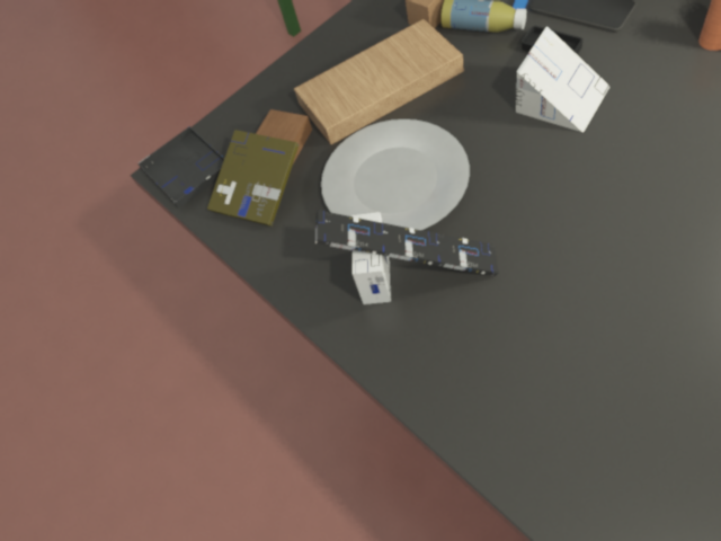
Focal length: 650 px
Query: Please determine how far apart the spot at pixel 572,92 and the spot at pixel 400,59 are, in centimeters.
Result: 27.0 cm
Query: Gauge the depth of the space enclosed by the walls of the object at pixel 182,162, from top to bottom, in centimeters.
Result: 1.3 cm
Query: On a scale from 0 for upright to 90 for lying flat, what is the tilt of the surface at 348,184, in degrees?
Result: 71 degrees
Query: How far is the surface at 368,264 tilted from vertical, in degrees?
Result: 90 degrees
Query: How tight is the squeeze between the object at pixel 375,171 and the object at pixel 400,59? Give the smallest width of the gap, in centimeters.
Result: 1.6 cm
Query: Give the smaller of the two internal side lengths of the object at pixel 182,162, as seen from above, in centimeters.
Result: 10.0 cm
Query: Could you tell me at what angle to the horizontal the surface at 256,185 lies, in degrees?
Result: 19 degrees
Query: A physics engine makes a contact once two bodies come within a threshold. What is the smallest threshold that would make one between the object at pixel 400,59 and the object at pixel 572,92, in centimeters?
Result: 11.3 cm
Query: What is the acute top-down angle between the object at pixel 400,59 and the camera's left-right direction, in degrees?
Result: 30 degrees
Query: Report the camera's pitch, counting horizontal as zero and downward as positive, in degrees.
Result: 57 degrees
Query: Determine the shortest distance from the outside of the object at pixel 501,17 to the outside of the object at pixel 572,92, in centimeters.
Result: 8.2 cm
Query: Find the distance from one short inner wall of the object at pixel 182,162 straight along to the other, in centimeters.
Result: 11.5 cm
